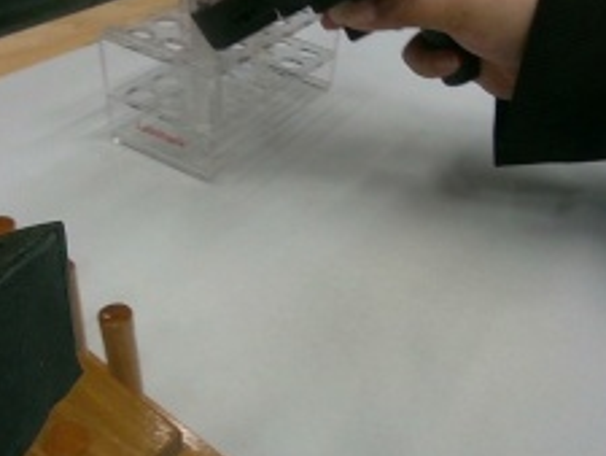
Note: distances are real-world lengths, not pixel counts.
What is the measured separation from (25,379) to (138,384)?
0.126m

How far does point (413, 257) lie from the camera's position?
31.9 centimetres

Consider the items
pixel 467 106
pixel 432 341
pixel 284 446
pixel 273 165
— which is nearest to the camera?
pixel 284 446

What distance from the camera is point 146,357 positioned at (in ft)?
0.831

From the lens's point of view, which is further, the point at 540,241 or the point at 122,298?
the point at 540,241

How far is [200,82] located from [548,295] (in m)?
0.215

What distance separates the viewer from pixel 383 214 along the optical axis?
0.345 m

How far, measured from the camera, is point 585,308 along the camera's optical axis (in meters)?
0.299

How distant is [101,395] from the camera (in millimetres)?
141

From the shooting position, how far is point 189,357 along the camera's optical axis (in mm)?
255

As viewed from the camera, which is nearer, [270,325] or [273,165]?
[270,325]

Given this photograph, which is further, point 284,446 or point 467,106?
point 467,106

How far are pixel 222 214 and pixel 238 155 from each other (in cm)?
5.9

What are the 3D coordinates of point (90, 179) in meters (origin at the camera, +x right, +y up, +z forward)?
(-0.125, 0.028, 0.343)

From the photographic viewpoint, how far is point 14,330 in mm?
74

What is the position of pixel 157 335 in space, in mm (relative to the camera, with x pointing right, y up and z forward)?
(-65, -48, 263)

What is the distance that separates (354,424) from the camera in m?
0.238

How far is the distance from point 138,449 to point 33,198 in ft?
0.767

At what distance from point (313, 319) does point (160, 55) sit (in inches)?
6.47

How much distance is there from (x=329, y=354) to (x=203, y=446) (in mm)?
76

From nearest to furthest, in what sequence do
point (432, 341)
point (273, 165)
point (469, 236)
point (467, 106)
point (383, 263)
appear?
point (432, 341) → point (383, 263) → point (469, 236) → point (273, 165) → point (467, 106)

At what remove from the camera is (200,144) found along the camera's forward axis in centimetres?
34.0

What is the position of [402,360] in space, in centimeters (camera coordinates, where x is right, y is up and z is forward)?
(4.5, -6.0, 26.5)
